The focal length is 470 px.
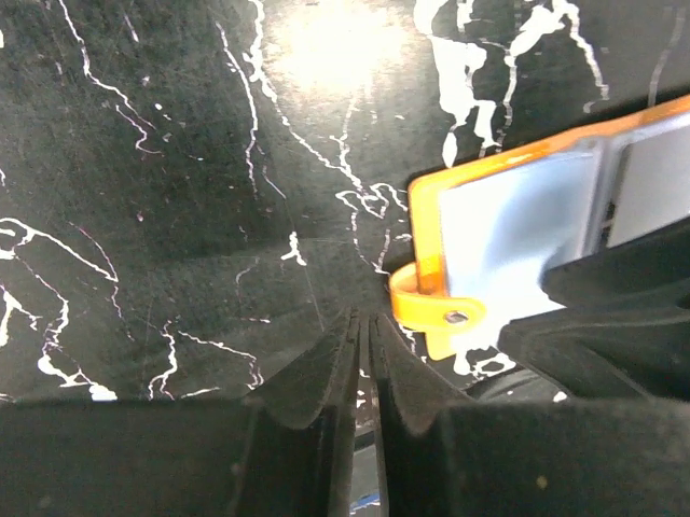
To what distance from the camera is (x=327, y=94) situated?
0.481 feet

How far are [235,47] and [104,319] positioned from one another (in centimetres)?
10.7

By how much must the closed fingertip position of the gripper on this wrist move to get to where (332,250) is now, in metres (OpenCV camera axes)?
(-0.010, -0.022, 0.034)

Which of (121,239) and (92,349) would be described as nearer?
(121,239)

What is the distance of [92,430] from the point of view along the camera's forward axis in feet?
0.11

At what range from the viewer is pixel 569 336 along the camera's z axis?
164 millimetres

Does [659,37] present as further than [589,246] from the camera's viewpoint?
No

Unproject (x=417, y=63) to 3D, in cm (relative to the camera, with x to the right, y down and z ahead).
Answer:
(2.3, -6.3, 14.8)

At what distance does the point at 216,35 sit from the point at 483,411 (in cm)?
12.8

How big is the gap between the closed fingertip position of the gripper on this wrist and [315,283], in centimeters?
4.6

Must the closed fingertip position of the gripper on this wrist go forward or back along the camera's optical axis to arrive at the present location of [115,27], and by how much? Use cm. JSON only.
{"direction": "back", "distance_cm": 2.8}

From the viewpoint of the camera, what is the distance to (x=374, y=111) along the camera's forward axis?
0.505 ft

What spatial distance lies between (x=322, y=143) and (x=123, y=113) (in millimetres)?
59

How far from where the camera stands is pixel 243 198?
16.0 cm

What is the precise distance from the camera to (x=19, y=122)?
0.13 metres

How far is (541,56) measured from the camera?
0.521 feet

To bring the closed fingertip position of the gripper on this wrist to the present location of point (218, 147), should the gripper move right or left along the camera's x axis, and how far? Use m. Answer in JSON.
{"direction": "left", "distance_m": 0.045}

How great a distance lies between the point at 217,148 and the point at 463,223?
9.6cm

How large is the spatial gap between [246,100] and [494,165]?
9.3 cm

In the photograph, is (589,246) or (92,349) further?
(589,246)

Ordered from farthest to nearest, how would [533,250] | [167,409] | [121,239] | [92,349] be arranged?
1. [533,250]
2. [92,349]
3. [121,239]
4. [167,409]

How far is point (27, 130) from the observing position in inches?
5.13

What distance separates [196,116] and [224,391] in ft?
0.42

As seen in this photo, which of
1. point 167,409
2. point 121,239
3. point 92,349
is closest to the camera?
point 167,409

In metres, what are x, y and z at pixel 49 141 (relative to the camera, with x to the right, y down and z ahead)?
(-0.082, -0.032, 0.133)

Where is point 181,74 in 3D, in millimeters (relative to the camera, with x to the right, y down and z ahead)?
(-45, -51, 132)

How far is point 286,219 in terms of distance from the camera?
0.17m
